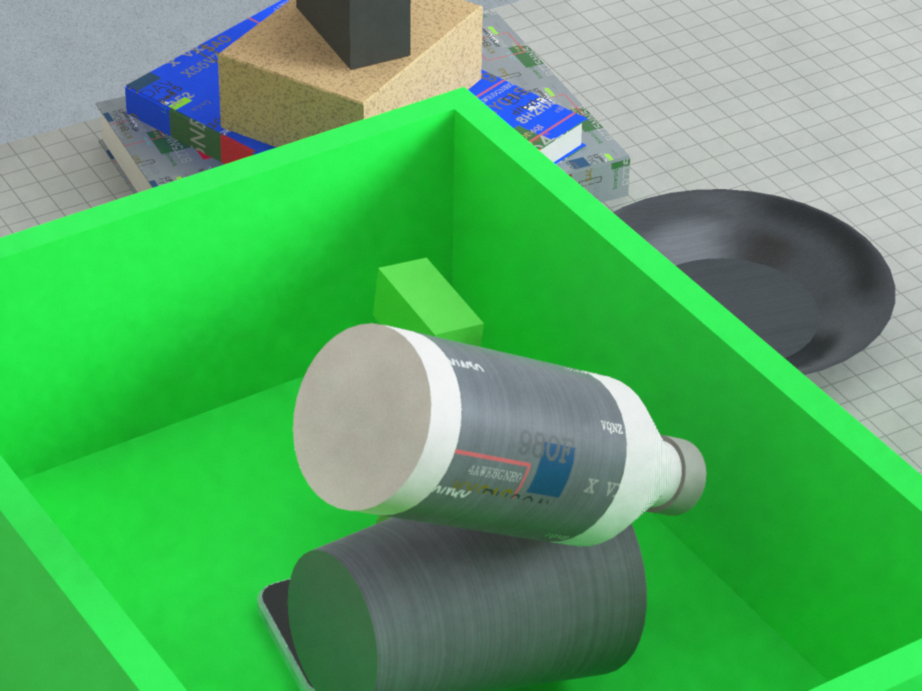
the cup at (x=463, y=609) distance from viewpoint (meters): 1.06
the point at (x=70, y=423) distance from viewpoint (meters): 1.24
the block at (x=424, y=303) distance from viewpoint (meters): 1.19
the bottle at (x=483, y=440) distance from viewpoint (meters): 0.97
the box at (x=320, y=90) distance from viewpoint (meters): 1.35
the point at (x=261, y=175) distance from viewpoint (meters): 1.23
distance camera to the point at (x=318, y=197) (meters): 1.25
